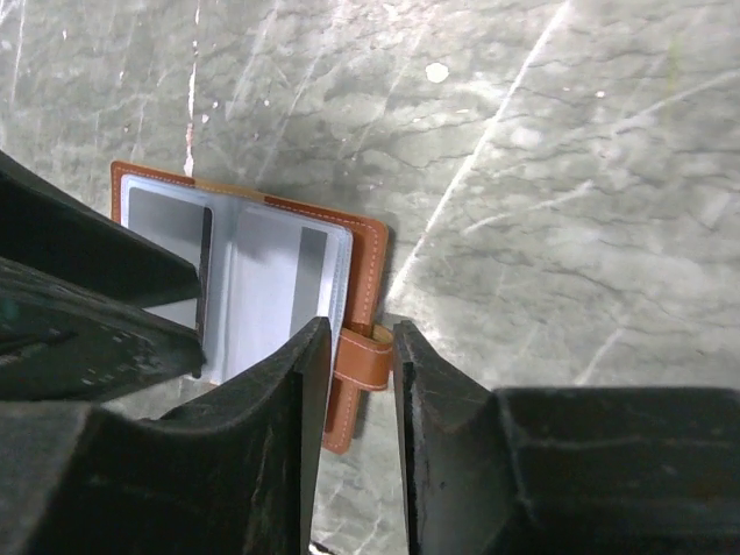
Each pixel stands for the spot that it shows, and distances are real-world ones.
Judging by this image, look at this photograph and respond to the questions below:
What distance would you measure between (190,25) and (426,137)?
12.6 cm

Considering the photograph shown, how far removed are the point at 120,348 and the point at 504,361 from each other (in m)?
0.128

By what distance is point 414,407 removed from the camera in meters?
0.079

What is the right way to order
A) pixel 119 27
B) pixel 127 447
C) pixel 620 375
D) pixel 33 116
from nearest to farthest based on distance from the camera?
pixel 127 447
pixel 620 375
pixel 119 27
pixel 33 116

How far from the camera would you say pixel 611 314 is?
0.500ft

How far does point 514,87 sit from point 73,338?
152 mm

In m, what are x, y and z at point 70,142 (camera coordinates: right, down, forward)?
(-0.167, -0.075, 0.255)

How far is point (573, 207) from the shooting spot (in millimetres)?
152

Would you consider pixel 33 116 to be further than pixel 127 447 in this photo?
Yes

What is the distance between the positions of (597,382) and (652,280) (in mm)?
40

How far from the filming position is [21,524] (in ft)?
0.099

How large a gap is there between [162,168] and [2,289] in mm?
138

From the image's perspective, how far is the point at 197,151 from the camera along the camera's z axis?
0.712ft

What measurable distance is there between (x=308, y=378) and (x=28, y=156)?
26.6cm

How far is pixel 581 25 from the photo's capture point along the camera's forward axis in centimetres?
14.1

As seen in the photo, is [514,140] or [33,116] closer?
[514,140]

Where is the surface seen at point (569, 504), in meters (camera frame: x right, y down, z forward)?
(0.013, 0.015, 0.029)

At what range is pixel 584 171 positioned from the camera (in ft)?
0.487

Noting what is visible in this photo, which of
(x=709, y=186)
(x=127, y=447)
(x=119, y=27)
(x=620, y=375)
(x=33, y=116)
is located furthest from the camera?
(x=33, y=116)

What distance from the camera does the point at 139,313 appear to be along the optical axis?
0.127m

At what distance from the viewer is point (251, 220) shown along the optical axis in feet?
0.643

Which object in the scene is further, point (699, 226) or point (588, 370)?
point (588, 370)

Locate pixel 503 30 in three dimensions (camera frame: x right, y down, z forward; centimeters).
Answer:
(4.5, -8.3, 15.1)
